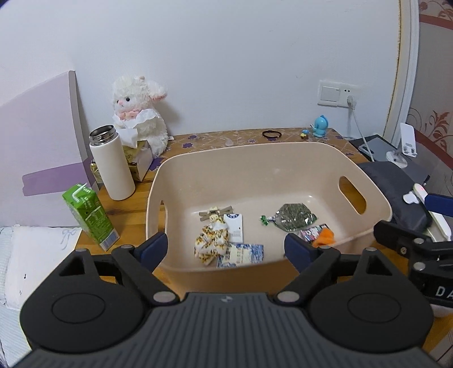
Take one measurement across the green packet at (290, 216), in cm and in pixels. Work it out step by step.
Physical size ≈ 8.6 cm
Edges: (262, 224), (311, 212)
Size in pixels = √((311 − 262)² + (224 − 212)²) = 50 px
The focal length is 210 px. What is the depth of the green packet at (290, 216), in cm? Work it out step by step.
Depth = focal length × physical size / size in pixels = 210 × 8.6 / 50 = 36.1 cm
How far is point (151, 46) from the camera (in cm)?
47.8
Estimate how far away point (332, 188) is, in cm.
35.0
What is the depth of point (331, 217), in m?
0.349
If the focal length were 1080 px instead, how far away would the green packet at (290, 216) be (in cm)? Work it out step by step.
Depth = focal length × physical size / size in pixels = 1080 × 8.6 / 50 = 185.8 cm
